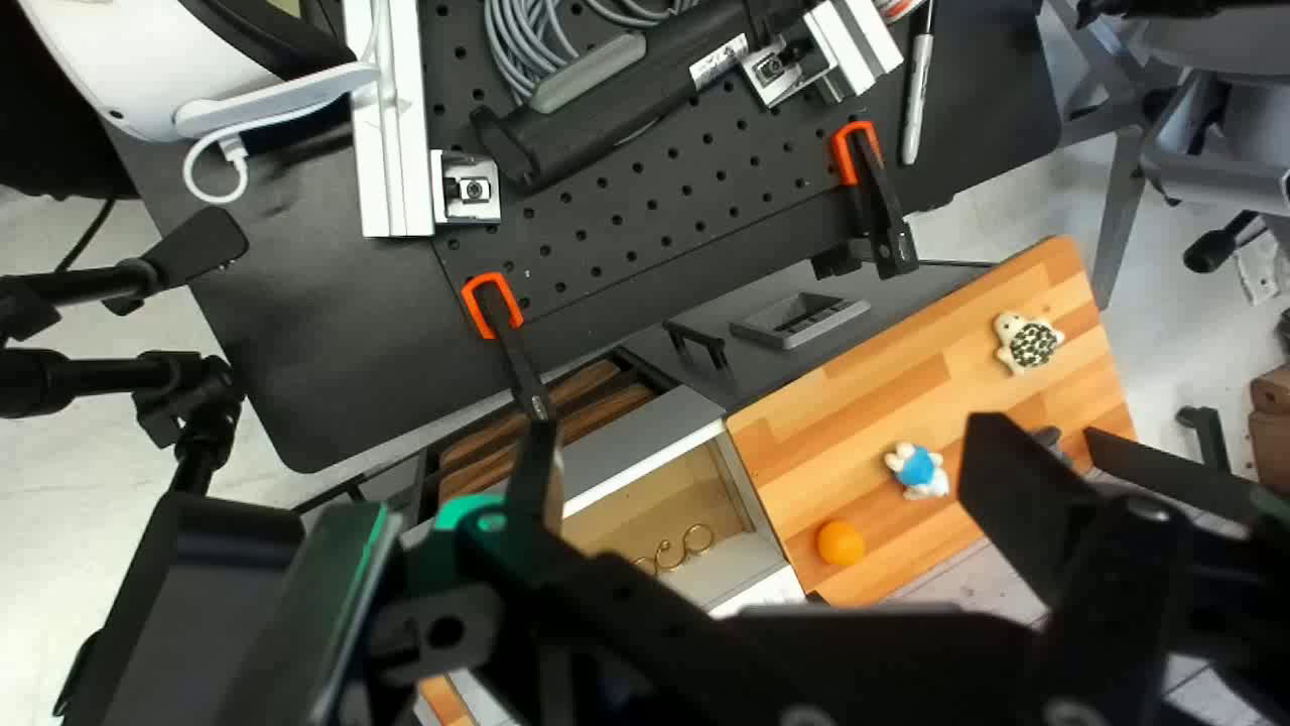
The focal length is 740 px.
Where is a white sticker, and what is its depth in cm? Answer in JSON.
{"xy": [723, 58], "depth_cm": 45.1}
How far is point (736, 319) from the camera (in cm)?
100.1
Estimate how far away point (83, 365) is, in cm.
32.7
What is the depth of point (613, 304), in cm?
49.8
